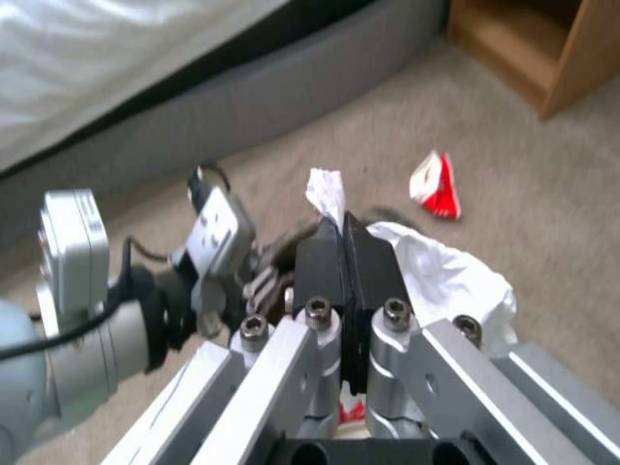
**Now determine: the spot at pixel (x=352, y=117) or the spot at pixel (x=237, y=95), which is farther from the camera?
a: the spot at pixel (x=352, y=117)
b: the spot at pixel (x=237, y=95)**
a

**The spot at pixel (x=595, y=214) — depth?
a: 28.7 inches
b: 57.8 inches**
a

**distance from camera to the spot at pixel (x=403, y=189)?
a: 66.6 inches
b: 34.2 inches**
b

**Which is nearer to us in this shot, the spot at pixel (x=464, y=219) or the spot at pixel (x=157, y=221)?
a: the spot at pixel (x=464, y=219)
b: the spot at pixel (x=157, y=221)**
a

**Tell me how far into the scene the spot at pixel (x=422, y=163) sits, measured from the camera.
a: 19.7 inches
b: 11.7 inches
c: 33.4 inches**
c

